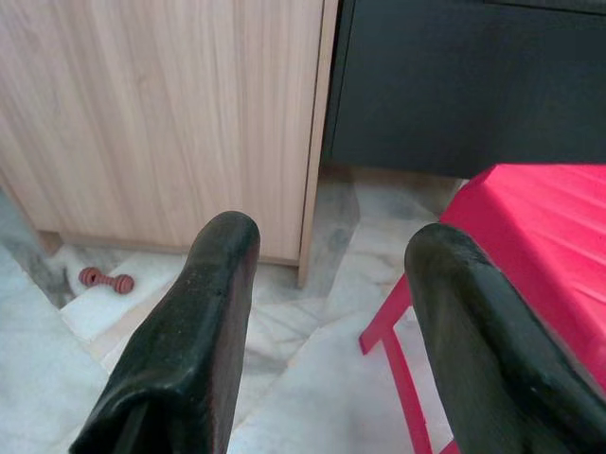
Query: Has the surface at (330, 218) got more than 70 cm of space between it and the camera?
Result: Yep
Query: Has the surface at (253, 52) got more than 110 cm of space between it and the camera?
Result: Nope
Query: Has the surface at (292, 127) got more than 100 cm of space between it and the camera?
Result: Nope
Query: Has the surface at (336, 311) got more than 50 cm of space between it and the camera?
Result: Yep
